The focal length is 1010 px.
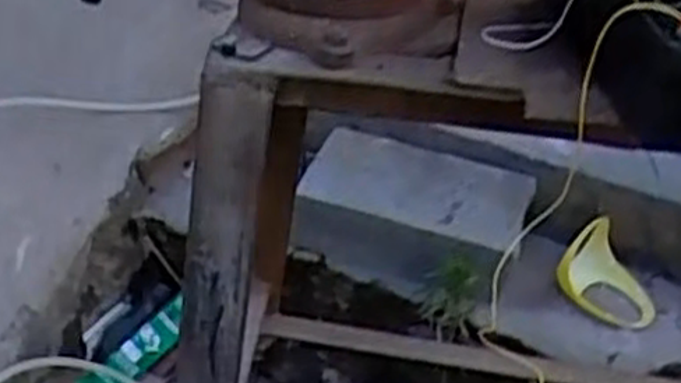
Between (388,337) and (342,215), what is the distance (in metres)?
0.188

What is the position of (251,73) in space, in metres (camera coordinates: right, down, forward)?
(-0.072, -0.096, 0.822)

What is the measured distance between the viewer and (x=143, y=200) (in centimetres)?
154.9

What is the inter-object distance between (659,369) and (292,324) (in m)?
0.504

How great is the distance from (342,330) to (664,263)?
0.508 metres

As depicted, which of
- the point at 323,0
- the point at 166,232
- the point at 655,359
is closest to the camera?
the point at 323,0

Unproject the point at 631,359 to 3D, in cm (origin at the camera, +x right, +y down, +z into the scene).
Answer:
(39.7, 23.0, 140.2)

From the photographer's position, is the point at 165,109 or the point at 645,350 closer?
the point at 645,350

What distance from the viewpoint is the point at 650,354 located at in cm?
142.7

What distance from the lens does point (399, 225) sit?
4.789ft

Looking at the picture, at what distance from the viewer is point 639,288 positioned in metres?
1.508

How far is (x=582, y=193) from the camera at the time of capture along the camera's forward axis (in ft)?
4.794

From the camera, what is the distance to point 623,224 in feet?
4.896

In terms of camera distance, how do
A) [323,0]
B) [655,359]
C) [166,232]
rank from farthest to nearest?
[166,232] → [655,359] → [323,0]

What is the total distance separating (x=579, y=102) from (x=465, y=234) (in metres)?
0.758

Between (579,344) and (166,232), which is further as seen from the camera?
(166,232)

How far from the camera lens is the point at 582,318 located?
4.806 ft

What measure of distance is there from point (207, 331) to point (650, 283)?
848 millimetres

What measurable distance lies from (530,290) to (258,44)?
0.828 meters

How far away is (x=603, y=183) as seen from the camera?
57.39 inches

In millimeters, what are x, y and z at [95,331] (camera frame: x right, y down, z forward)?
(-364, 208, 1483)

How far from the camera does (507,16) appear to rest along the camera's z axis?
36.14 inches
